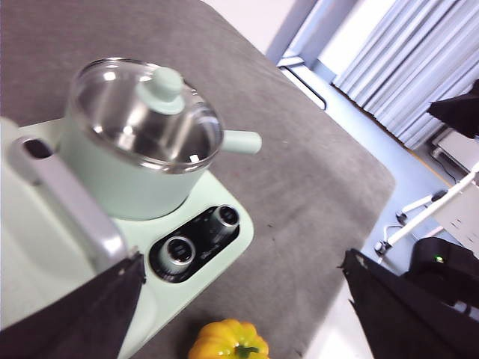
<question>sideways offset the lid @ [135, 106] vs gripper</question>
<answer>110 mm left</answer>
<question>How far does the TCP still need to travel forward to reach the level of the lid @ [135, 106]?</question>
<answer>239 mm</answer>
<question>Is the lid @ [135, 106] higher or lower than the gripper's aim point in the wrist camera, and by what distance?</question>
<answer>20 mm up</answer>
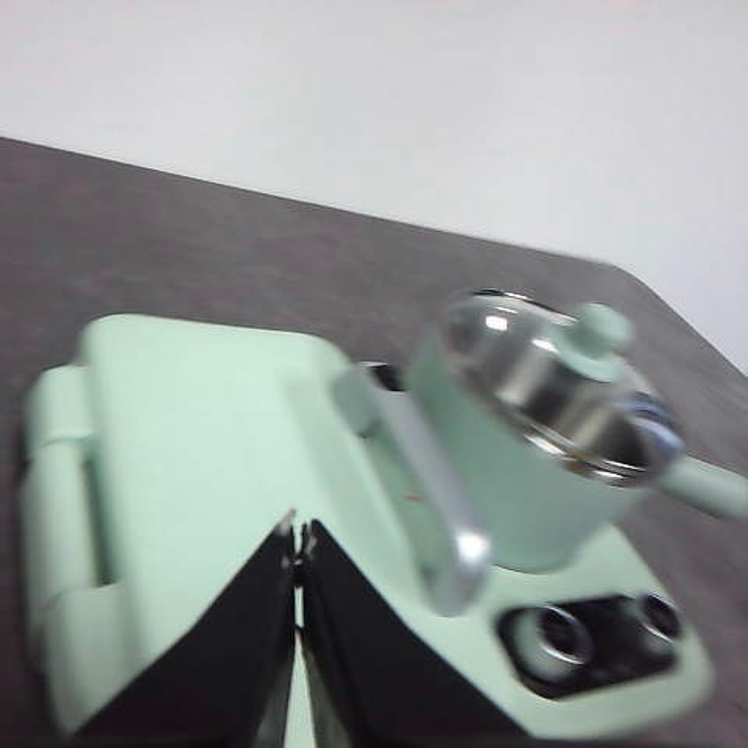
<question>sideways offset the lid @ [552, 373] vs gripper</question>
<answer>143 mm right</answer>
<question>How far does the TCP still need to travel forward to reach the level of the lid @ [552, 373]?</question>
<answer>273 mm</answer>
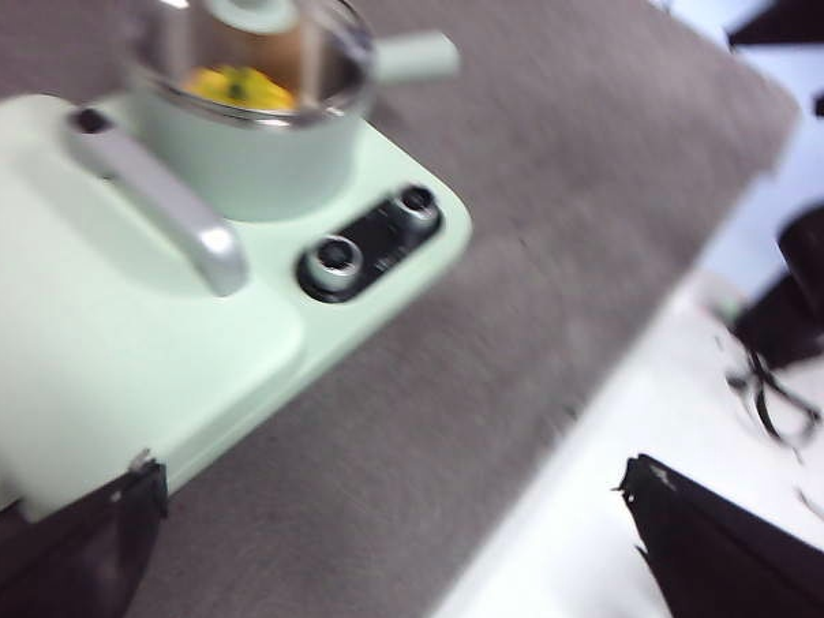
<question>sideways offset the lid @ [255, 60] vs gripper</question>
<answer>90 mm left</answer>
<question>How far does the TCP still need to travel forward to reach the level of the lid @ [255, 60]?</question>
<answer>321 mm</answer>
